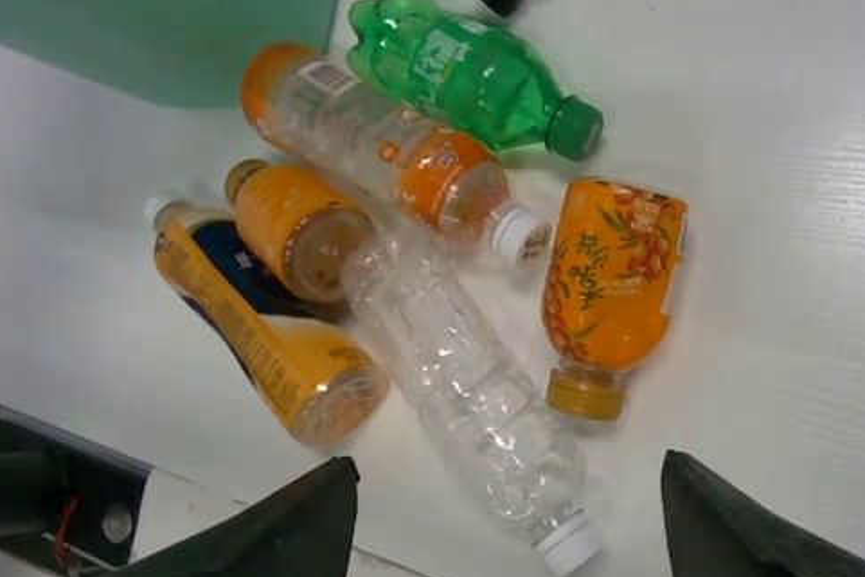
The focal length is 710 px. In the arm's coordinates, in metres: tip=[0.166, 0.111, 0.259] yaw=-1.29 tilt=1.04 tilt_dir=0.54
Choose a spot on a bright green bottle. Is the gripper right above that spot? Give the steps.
Bright green bottle: pixel (464, 72)
Where the gripper would land: (717, 456)
Offset right in the picture ≈ -0.109 m
Offset up in the picture ≈ 0.202 m
Picture right, in the arm's axes = (cos(yaw), sin(yaw)) = (cos(-1.29), sin(-1.29)) = (0.277, -0.961)
Picture up, in the arm's axes = (-sin(yaw), cos(yaw)) = (0.961, 0.277)
Move = offset right × picture right + offset up × picture up = -0.109 × (0.277, -0.961) + 0.202 × (0.961, 0.277) = (0.164, 0.161) m
Target = tip + move = (0.166, 0.111) + (0.164, 0.161) = (0.330, 0.272) m
Distance to move = √(0.164² + 0.161²) = 0.230 m
Lined up (within 0.02 m)? 0.230 ≥ 0.02, so no
